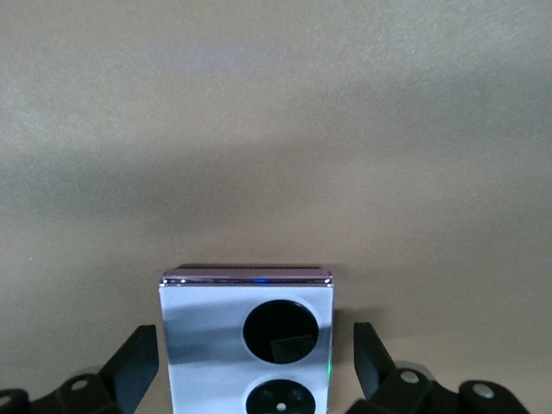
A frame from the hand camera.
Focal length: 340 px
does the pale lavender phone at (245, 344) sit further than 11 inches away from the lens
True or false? false
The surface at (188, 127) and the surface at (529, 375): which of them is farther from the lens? the surface at (529, 375)
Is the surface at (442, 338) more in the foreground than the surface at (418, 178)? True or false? false
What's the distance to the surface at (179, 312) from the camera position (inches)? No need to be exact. 5 inches
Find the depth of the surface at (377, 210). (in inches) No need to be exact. 6 inches
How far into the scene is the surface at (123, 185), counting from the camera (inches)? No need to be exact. 5 inches
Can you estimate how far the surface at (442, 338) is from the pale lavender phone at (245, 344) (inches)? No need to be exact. 4 inches
